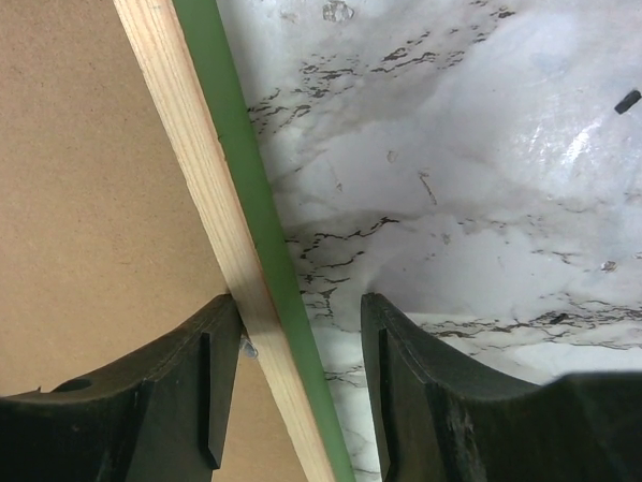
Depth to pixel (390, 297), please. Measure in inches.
5.8
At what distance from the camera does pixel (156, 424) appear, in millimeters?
69
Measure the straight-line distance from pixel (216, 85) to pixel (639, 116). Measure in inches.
4.0
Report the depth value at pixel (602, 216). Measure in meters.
0.112
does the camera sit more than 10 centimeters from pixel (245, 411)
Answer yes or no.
yes
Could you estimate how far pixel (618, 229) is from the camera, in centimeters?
11.3
